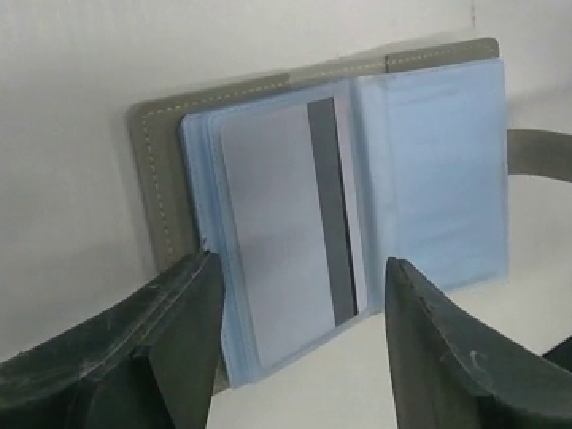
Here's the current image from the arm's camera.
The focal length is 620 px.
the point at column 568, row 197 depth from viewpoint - 334 millimetres
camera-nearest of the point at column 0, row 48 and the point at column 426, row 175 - The point at column 0, row 48
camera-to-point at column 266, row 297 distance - 218 millimetres
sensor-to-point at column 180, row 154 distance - 198 millimetres
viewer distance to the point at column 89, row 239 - 189 millimetres
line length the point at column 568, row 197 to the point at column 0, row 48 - 288 millimetres
